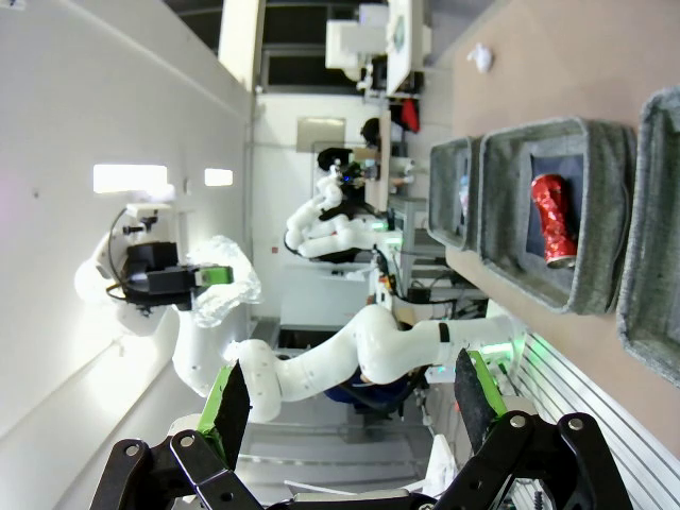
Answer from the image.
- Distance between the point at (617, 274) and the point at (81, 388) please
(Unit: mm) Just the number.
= 2360
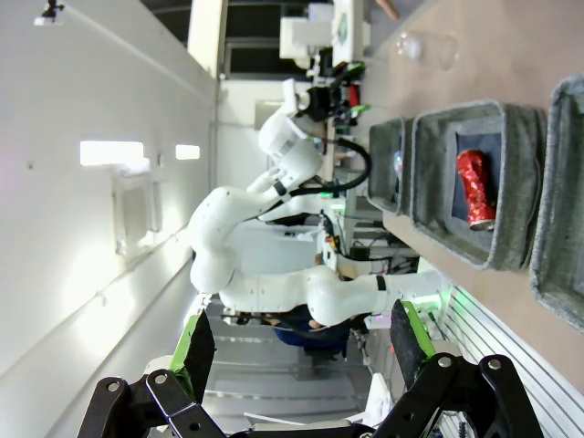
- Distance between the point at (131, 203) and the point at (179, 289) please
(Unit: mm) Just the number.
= 1553
